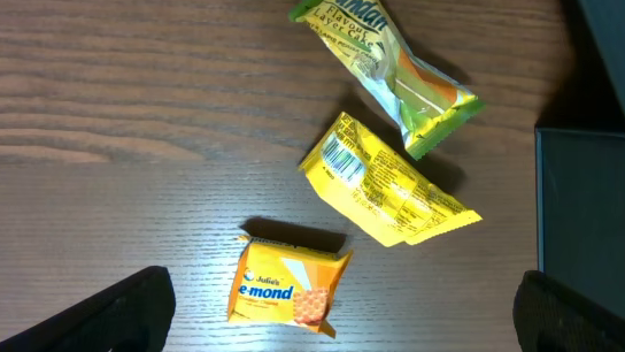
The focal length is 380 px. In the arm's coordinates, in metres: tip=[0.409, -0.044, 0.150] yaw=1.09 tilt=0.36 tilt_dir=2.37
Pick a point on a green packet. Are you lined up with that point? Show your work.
Green packet: pixel (424, 99)
Where the gripper would land: (316, 185)
Gap right in the picture: about 0.062 m
Gap up in the picture: about 0.052 m
Picture right, in the arm's axes = (cos(yaw), sin(yaw)) = (cos(1.09), sin(1.09)) = (0.462, 0.887)
Picture up, in the arm's axes = (-sin(yaw), cos(yaw)) = (-0.887, 0.462)
Move = gap right * picture right + gap up * picture up = 0.062 * (0.462, 0.887) + 0.052 * (-0.887, 0.462) = (-0.017, 0.079) m
Target = tip + move = (0.409, -0.044) + (-0.017, 0.079) = (0.392, 0.035) m
Distance to move = sqrt((-0.017)^2 + 0.079^2) = 0.081 m
Lined up (within 0.02 m)? 0.081 >= 0.02, so no
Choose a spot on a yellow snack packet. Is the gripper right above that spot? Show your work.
Yellow snack packet: pixel (360, 176)
Where the gripper would land: (316, 185)
Gap right in the picture: about 0.026 m
Gap up in the picture: about 0.007 m
Picture right, in the arm's axes = (cos(yaw), sin(yaw)) = (cos(1.09), sin(1.09)) = (0.462, 0.887)
Picture up, in the arm's axes = (-sin(yaw), cos(yaw)) = (-0.887, 0.462)
Move = gap right * picture right + gap up * picture up = 0.026 * (0.462, 0.887) + 0.007 * (-0.887, 0.462) = (0.006, 0.026) m
Target = tip + move = (0.409, -0.044) + (0.006, 0.026) = (0.415, -0.018) m
Distance to move = sqrt(0.006^2 + 0.026^2) = 0.027 m
Lined up (within 0.02 m)? 0.027 >= 0.02, so no
